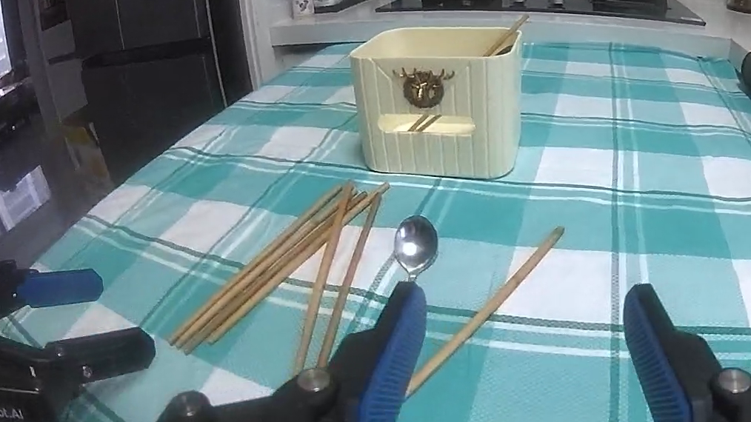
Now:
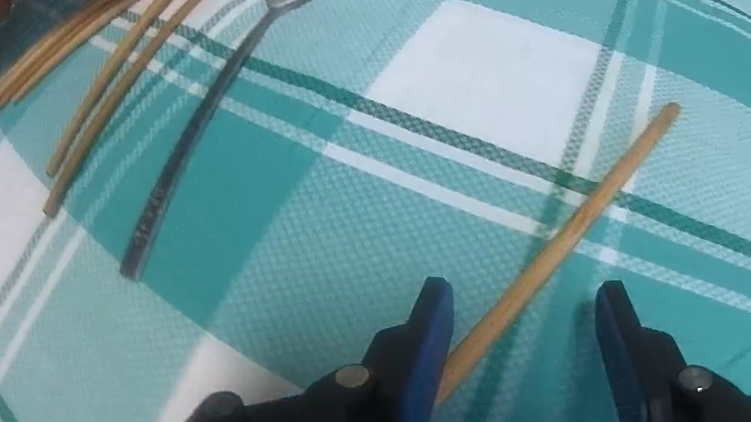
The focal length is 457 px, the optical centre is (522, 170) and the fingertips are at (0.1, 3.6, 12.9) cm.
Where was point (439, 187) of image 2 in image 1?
[556, 347]
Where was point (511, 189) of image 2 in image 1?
[592, 339]
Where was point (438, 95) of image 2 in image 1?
[534, 303]
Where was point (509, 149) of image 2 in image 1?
[584, 321]
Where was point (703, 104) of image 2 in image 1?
[678, 265]
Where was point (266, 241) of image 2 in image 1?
[479, 392]
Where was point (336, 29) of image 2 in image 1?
[460, 279]
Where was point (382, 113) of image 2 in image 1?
[511, 320]
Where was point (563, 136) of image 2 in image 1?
[608, 307]
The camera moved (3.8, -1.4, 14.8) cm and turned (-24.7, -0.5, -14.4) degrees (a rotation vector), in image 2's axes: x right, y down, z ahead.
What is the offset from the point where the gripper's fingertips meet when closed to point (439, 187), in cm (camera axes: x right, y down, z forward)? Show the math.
Same point in image 1: (556, 347)
Lens distortion: small
With the camera's turn undone = (556, 347) rotated by (24.7, 0.5, 14.4) degrees = (539, 147)
Disparity in x = 539 − 439 = 100 px
Pixels from centre = 539 − 522 = 17 px
Depth = (focal length × move right − pixels from centre × move ahead) ÷ disparity = (457 × 3.8 − 17 × 14.8) ÷ 100 = (1736.6 − 251.6) ÷ 100 = 1485 ÷ 100 = 14.8 cm
Right of the camera = (x − centre x) × depth ÷ focal length = (439 − 522) × 14.8 ÷ 457 = -2.7 cm
Down from the camera = (y − centre y) × depth ÷ focal length = (187 − 170) × 14.8 ÷ 457 = 0.6 cm
From the fingertips = (right, down, depth) − fingertips = (-2.7, 0.6, 14.8) − (0.1, 3.6, 12.9) = (-2.8, -3.0, 1.9) cm
If I closed now, would that point be between the fingertips? no
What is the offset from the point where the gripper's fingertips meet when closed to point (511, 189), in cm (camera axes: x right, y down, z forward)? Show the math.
Same point in image 1: (592, 339)
Lens distortion: small
With the camera's turn undone = (592, 339) rotated by (24.7, 0.5, 14.4) degrees = (574, 148)
Disparity in x = 574 − 511 = 63 px
Pixels from centre = 574 − 522 = 52 px
Depth = (focal length × move right − pixels from centre × move ahead) ÷ disparity = (457 × 3.8 − 52 × 14.8) ÷ 63 = (1736.6 − 769.6) ÷ 63 = 967 ÷ 63 = 15.3 cm
Right of the camera = (x − centre x) × depth ÷ focal length = (511 − 522) × 15.3 ÷ 457 = -0.4 cm
Down from the camera = (y − centre y) × depth ÷ focal length = (189 − 170) × 15.3 ÷ 457 = 0.6 cm
From the fingertips = (right, down, depth) − fingertips = (-0.4, 0.6, 15.3) − (0.1, 3.6, 12.9) = (-0.5, -3.0, 2.4) cm
If I closed now, would that point be between the fingertips? no
